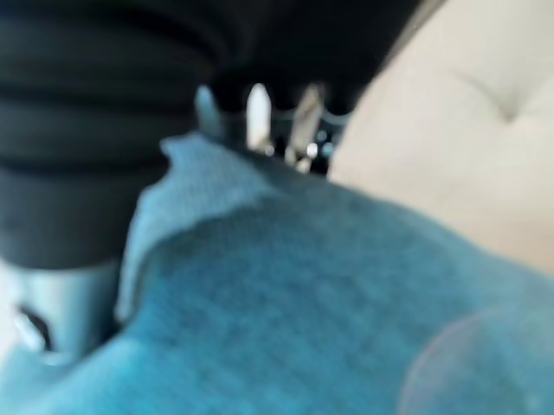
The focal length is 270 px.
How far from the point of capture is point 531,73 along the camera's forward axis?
1.109 ft

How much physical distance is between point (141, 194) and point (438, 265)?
3.60 inches

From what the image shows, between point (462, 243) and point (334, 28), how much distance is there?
8.5 centimetres

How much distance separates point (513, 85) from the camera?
34.5cm

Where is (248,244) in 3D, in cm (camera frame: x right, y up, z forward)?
(-0.5, -0.7, 8.5)

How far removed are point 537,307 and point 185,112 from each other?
0.122m

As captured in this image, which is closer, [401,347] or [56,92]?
[56,92]

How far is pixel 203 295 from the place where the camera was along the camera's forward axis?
7.5 centimetres

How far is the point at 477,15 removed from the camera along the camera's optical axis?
1.203 feet

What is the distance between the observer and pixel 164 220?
0.286 ft

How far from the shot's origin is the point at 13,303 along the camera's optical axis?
63mm

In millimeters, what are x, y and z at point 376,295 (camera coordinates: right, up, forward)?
(33, -22, 81)

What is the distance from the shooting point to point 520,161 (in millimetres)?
332

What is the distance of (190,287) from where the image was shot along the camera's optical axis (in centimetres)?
7.6

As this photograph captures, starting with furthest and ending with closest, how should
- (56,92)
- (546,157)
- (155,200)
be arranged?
(546,157), (155,200), (56,92)

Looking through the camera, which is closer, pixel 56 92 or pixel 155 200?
pixel 56 92

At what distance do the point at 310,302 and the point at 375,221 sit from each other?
0.127 feet

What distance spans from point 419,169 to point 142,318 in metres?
0.398

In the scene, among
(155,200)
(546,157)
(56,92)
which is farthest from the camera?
(546,157)

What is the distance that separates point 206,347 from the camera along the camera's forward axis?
69 mm

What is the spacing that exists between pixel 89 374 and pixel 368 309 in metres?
0.074

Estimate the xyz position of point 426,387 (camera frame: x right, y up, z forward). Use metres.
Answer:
(0.042, -0.044, 0.071)

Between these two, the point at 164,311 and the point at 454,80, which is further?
the point at 454,80
